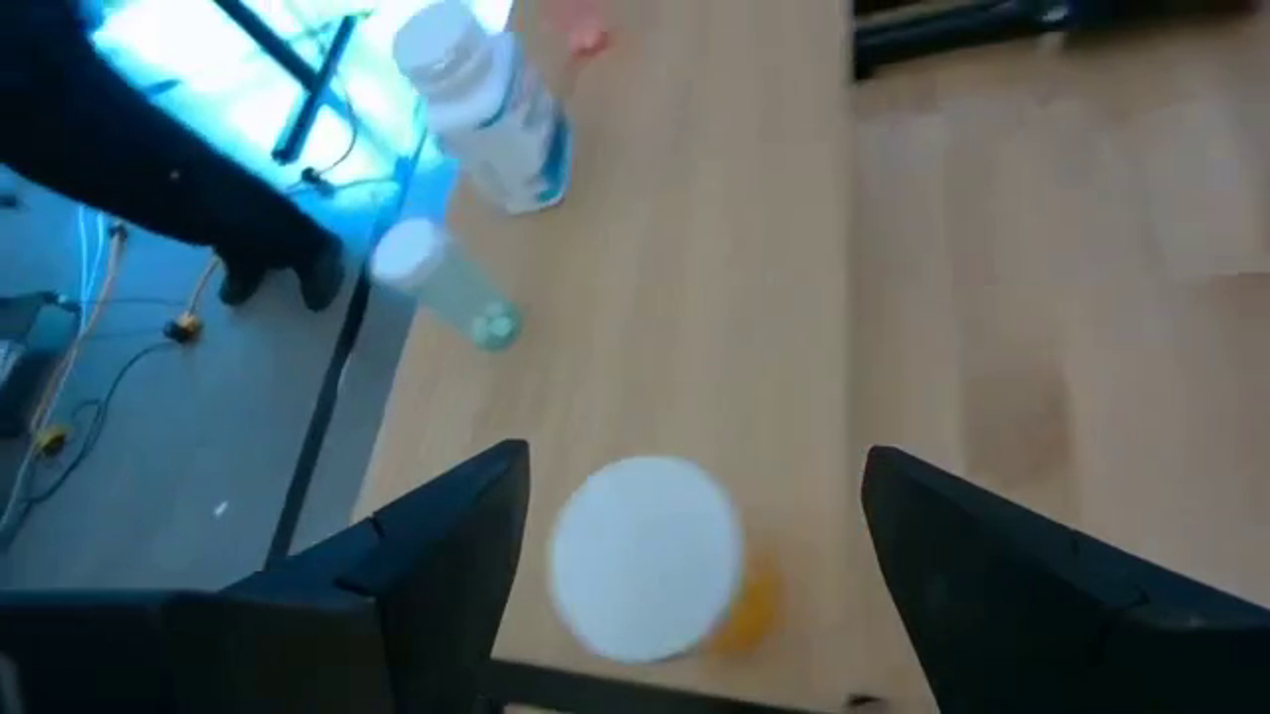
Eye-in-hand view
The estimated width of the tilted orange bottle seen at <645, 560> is 4.5 cm.
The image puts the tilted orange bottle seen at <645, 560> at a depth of 14.2 cm.
